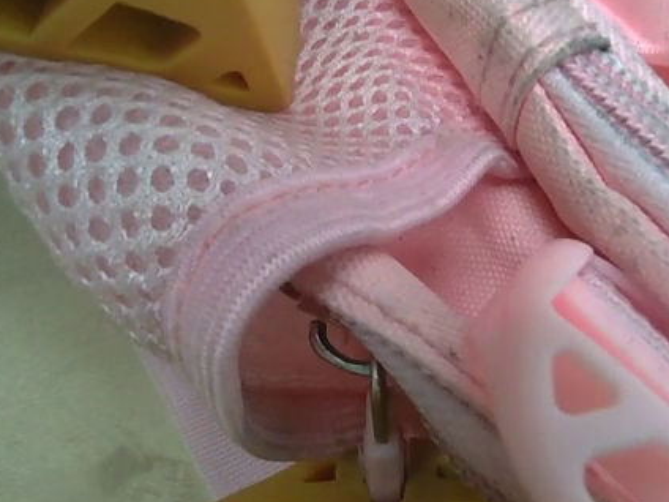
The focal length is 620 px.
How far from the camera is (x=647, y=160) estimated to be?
6.7 centimetres

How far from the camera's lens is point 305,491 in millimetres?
76

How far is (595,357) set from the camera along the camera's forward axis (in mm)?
54

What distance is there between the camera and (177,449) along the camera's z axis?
14.3cm

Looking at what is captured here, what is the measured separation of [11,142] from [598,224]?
6.3 cm

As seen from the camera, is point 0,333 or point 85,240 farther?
point 0,333

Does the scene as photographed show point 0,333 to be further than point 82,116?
Yes

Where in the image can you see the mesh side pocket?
(93, 179)

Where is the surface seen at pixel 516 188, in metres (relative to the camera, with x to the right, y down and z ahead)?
(0.023, -0.008, 0.078)

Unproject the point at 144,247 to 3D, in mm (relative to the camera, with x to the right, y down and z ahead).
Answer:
(-19, 0, 63)

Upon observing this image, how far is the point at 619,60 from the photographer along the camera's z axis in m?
0.073

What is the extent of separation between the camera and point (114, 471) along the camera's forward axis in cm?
13.6

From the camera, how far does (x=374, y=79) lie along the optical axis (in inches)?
3.29

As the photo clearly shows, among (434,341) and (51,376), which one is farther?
(51,376)

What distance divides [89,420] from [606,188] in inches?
4.80

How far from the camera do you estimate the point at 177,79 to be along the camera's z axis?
0.069 m
